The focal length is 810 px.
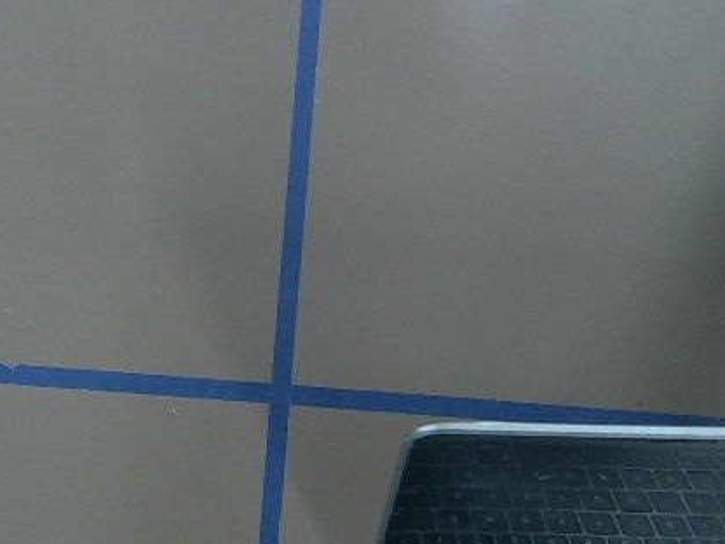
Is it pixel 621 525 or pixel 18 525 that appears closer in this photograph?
pixel 621 525

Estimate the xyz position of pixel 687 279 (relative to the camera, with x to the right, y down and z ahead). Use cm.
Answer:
(16.1, 0.4, 41.6)

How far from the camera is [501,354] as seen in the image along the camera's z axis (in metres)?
0.405

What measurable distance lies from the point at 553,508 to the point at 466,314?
0.500 feet

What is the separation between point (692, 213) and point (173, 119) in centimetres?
26.5

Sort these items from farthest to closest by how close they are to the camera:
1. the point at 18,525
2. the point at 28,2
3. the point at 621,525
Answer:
1. the point at 28,2
2. the point at 18,525
3. the point at 621,525

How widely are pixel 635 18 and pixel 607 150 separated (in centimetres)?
7.1

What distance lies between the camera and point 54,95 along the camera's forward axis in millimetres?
406

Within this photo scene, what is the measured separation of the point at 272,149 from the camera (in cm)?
41.0

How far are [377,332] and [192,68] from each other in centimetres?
16.3

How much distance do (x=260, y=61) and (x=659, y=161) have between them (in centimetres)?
20.7

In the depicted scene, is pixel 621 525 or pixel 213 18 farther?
pixel 213 18

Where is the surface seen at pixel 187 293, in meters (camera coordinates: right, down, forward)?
(-0.087, 0.011, 0.398)

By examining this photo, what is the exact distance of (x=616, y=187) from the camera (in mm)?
419

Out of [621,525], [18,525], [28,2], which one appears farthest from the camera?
[28,2]

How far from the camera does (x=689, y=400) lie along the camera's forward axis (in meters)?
0.409

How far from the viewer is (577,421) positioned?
40.4 cm

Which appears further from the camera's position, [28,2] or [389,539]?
[28,2]

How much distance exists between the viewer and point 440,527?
280 millimetres

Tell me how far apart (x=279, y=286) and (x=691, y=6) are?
254mm

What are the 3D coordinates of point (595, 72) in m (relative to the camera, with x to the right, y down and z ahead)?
(0.117, -0.101, 0.425)

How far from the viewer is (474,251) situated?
41.0 centimetres

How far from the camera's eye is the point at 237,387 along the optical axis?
39.5 centimetres
